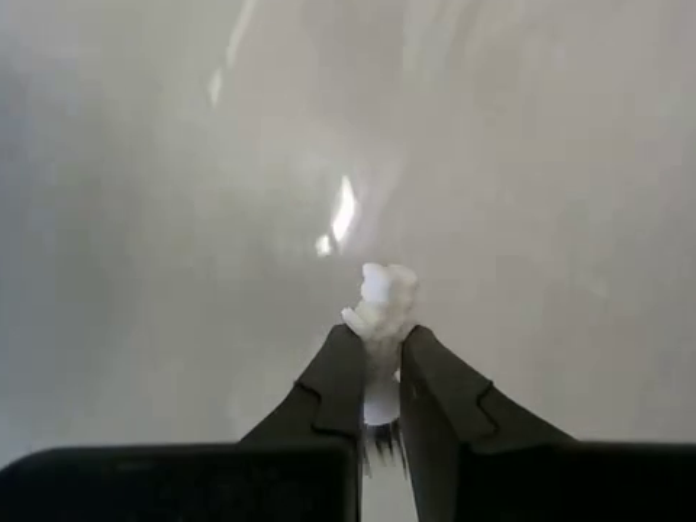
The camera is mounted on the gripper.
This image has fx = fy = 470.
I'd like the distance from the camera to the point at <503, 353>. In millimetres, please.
199
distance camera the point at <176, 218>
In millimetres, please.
165
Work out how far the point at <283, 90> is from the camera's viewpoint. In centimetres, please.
17.0
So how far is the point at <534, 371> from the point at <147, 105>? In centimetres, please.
18.6
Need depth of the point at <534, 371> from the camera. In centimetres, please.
20.4
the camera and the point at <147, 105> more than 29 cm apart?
No
